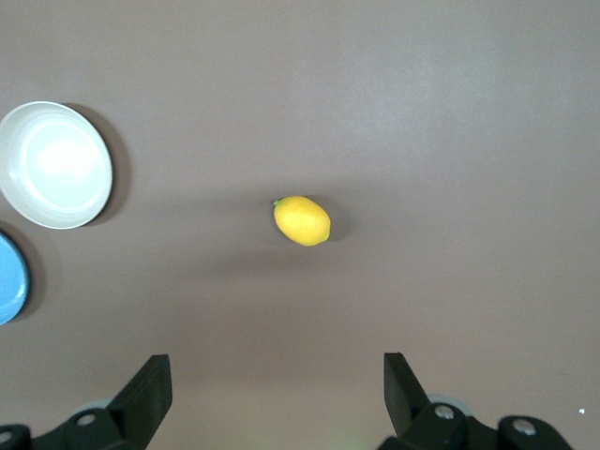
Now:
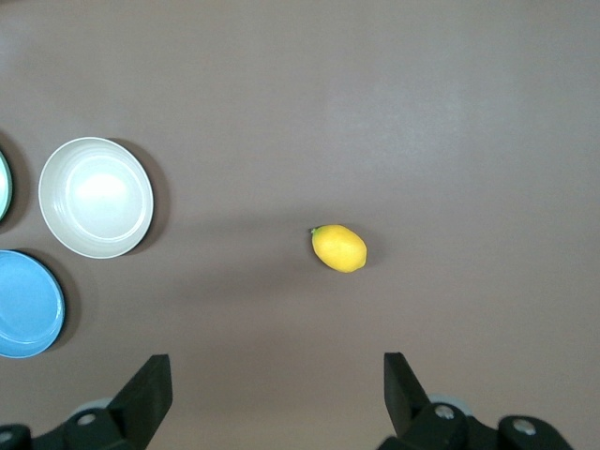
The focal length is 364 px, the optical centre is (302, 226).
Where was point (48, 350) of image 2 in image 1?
[13, 320]
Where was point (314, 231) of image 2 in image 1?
[276, 202]
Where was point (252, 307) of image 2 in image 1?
[216, 281]
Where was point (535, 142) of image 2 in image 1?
[511, 112]
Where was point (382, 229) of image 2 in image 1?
[349, 202]
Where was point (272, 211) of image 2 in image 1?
[235, 182]
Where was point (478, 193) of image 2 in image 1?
[449, 165]
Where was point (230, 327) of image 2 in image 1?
[194, 300]
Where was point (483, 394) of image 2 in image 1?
[448, 370]
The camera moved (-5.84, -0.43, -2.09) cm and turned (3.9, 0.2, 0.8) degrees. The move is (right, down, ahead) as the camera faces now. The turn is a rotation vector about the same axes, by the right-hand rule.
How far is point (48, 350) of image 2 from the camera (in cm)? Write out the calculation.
Same point in image 1: (13, 320)
Lens distortion: small
Without the rotation = (13, 320) rotated by (-3.9, -0.2, -0.8) degrees = (6, 351)
Disparity in x = 6 - 48 = -42 px
Pixels from centre = 6 - 302 = -296 px
Depth = (focal length * move right - pixels from centre * move ahead) / disparity = (364 * (-5.84) - (-296) * (-2.09)) / (-42) = (-2125.76 - 618.64) / (-42) = -2744.4 / (-42) = 65.3 cm
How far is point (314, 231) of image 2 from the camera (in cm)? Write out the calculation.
Same point in image 1: (276, 202)
Lens distortion: small
Without the rotation = (276, 202) rotated by (-3.9, -0.2, -0.8) degrees = (275, 227)
Disparity in x = 275 - 314 = -39 px
Pixels from centre = 275 - 302 = -27 px
Depth = (focal length * move right - pixels from centre * move ahead) / disparity = (364 * (-5.84) - (-27) * (-2.09)) / (-39) = (-2125.76 - 56.43) / (-39) = -2182.19 / (-39) = 56.0 cm
